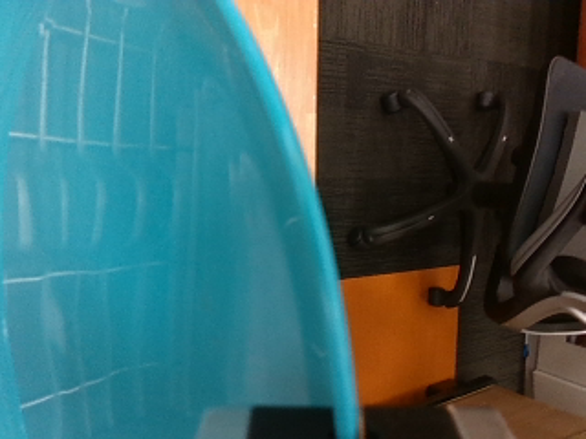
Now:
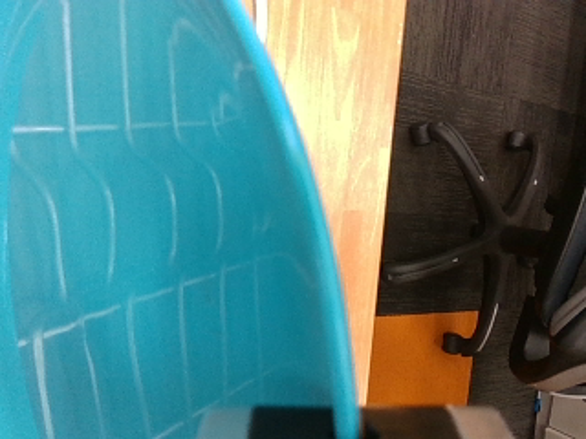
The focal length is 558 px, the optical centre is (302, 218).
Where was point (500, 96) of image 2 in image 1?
[467, 59]
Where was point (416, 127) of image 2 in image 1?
[387, 95]
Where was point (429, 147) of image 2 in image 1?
[401, 113]
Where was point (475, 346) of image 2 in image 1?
[457, 297]
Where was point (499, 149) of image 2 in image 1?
[469, 110]
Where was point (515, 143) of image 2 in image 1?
[484, 103]
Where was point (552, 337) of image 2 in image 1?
[513, 278]
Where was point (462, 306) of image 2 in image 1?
[444, 261]
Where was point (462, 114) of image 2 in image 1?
[431, 79]
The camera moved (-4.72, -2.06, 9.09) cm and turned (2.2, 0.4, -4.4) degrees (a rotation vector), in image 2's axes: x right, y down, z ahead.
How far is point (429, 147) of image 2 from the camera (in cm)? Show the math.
In image 1: (401, 113)
Lens distortion: small
With the camera's turn undone = (401, 113) rotated by (-2.2, -0.4, 4.4) degrees = (403, 143)
Disparity in x = 403 - 429 = -26 px
Pixels from centre = 403 - 302 = 101 px
Depth = (focal length * move right - pixels from centre * move ahead) / disparity = (558 * (-4.72) - 101 * 9.09) / (-26) = (-2633.76 - 918.09) / (-26) = -3551.85 / (-26) = 136.6 cm
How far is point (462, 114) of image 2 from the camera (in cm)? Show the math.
In image 1: (431, 79)
Lens distortion: small
With the camera's turn undone = (431, 79) rotated by (-2.2, -0.4, 4.4) degrees = (435, 112)
Disparity in x = 435 - 462 = -27 px
Pixels from centre = 435 - 302 = 133 px
Depth = (focal length * move right - pixels from centre * move ahead) / disparity = (558 * (-4.72) - 133 * 9.09) / (-27) = (-2633.76 - 1208.97) / (-27) = -3842.73 / (-27) = 142.3 cm
